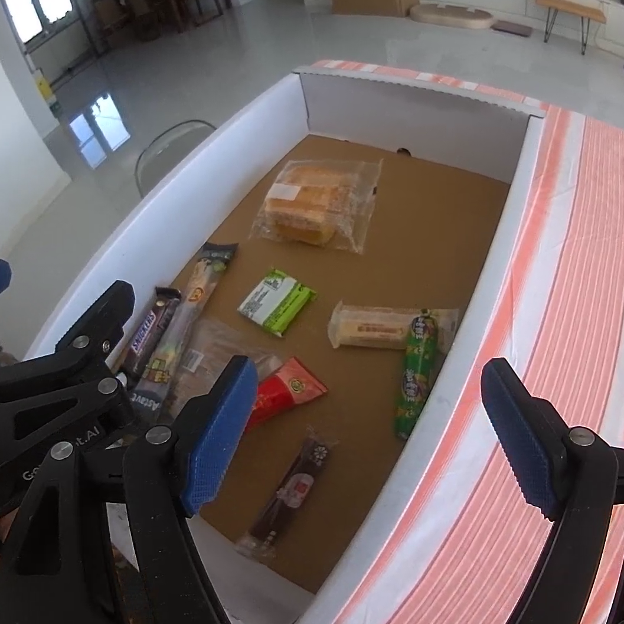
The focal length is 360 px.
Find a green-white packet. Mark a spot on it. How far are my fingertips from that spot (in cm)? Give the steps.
Where the fingertips would meet: at (367, 364), depth ≈ 12.9 cm
Green-white packet: at (280, 296), depth ≈ 30.6 cm
Forward = object depth - fingertip depth = 30.6 - 12.9 = 17.7 cm
Right of the fingertips ≈ -7.4 cm
Down from the fingertips ≈ -0.9 cm
Straight-line distance = sqrt(forward^2 + right^2 + down^2) = sqrt(17.7^2 + (-7.4)^2 + (-0.9)^2) = 19.2 cm
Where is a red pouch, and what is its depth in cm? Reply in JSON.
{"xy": [289, 386], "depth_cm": 25.6}
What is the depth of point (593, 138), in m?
0.419
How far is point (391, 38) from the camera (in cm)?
203.7
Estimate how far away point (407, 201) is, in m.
0.374
